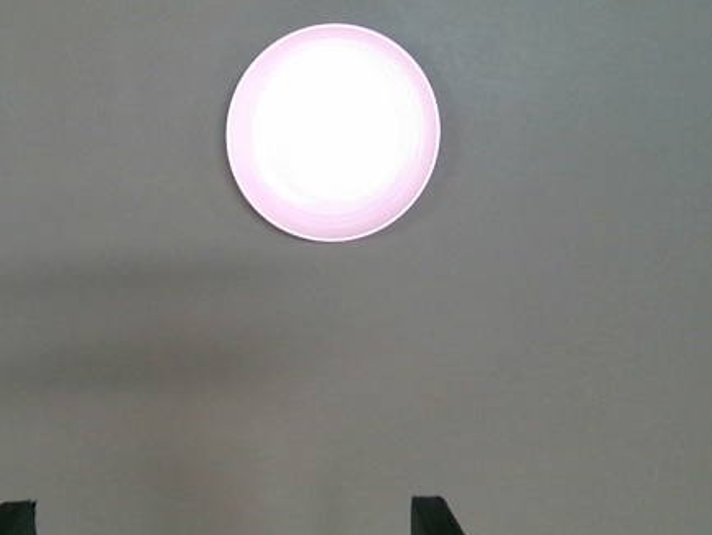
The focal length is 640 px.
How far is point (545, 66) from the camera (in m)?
0.592
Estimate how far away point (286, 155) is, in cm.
60.7
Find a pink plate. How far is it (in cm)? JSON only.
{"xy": [332, 130], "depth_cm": 60.2}
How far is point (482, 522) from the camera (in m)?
0.686
